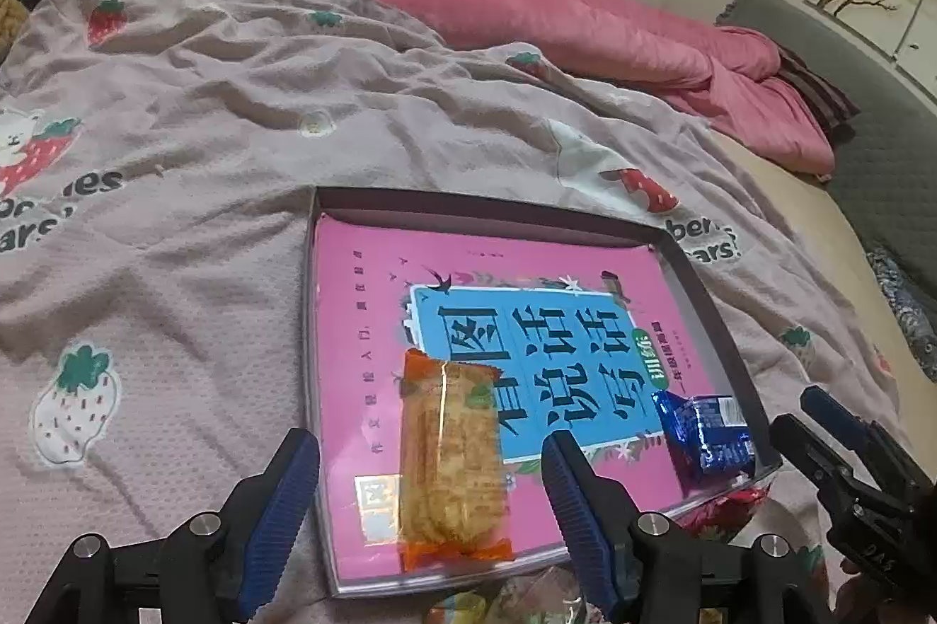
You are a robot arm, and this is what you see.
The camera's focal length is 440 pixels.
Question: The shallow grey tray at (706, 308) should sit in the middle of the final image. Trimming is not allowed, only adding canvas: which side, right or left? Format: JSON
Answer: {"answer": "right"}

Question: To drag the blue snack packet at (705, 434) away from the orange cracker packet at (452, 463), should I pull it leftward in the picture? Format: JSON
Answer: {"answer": "no"}

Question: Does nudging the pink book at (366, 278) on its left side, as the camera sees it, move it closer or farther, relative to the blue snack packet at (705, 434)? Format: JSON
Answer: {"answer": "closer"}

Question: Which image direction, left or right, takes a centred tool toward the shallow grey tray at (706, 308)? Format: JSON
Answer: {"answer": "right"}

